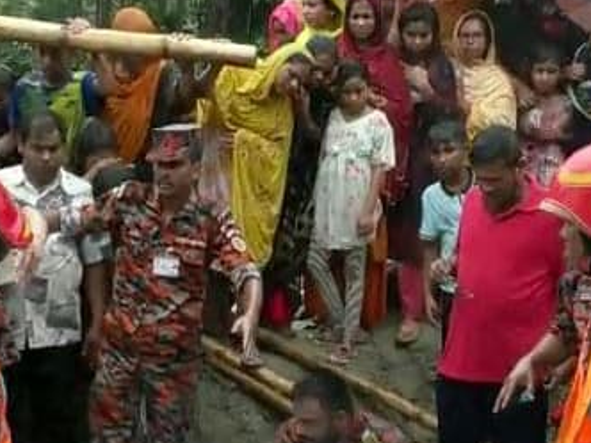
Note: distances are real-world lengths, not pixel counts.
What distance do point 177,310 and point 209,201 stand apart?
46 cm

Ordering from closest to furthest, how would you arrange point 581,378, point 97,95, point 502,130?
point 581,378
point 502,130
point 97,95

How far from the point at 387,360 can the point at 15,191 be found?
2357 millimetres

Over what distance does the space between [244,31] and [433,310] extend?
781 centimetres

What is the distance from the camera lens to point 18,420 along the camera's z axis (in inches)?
250

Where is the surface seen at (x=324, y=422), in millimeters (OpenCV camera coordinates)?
(110, 754, 5536)

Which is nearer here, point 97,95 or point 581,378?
point 581,378

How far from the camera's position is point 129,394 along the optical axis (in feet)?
20.0

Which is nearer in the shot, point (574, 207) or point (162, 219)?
point (574, 207)

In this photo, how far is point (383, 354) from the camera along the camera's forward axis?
7622 millimetres

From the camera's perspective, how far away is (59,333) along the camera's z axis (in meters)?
6.25

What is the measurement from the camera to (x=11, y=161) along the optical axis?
6863 mm

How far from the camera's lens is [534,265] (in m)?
5.72

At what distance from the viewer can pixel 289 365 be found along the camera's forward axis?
7.47 m

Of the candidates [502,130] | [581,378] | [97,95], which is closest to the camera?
[581,378]

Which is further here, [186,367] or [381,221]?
[381,221]

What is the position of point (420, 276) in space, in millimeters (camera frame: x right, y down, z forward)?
(662, 291, 7812)

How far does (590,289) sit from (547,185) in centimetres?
275

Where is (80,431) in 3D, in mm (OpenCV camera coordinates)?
(-964, 944, 6631)

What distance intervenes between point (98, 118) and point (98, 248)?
1108 mm

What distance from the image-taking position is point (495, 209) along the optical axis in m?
5.74

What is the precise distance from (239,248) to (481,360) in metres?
1.08

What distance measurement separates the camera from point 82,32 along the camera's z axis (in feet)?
15.7
